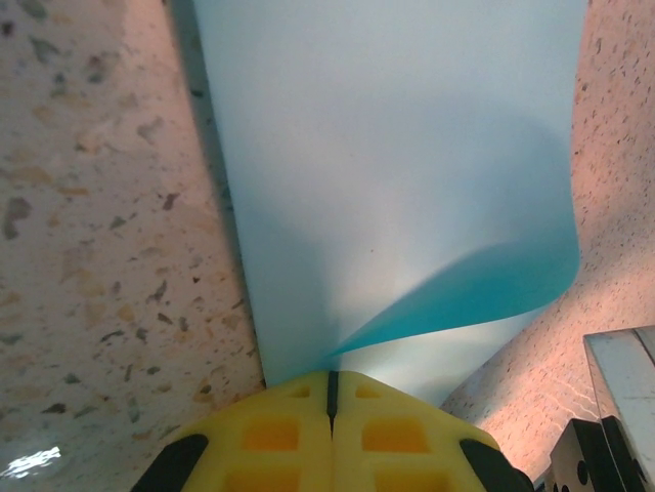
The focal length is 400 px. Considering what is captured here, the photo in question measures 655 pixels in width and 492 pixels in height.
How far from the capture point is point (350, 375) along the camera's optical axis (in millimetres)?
85

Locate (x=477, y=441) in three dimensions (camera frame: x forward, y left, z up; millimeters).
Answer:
(61, -23, -30)

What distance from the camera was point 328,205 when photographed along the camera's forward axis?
0.074 meters

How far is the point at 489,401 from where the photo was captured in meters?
0.175

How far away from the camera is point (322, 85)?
0.064 metres

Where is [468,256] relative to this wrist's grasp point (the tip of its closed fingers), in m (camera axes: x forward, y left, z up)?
(0.018, -0.038, 0.031)

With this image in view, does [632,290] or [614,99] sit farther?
[632,290]

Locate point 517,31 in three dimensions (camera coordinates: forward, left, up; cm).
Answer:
(8.8, -4.2, 4.8)

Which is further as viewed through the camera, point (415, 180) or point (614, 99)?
point (614, 99)

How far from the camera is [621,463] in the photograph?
0.380 feet

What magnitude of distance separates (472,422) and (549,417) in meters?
0.134

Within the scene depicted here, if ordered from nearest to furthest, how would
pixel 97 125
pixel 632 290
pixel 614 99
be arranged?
pixel 97 125 < pixel 614 99 < pixel 632 290

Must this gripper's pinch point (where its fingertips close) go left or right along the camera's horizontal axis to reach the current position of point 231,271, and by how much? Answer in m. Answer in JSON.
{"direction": "left", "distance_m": 0.017}

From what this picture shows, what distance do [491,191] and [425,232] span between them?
0.026 m

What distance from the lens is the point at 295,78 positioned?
0.060 metres

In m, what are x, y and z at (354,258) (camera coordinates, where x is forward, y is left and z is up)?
(0.084, -0.006, -0.003)

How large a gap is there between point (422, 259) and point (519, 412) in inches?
6.43

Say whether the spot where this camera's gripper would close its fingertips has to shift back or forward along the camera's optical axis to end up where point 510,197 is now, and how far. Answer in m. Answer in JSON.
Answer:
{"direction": "forward", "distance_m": 0.020}

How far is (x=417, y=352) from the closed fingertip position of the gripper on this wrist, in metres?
0.032

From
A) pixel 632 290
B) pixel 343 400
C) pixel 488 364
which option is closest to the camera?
pixel 343 400

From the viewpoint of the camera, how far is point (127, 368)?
2.41 inches

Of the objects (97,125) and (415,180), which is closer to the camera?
(97,125)

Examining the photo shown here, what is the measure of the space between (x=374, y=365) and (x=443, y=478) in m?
0.049

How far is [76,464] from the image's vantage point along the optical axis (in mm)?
63

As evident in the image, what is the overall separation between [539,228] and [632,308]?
22.7cm

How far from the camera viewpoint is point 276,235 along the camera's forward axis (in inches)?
2.72

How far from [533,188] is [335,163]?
0.078 metres
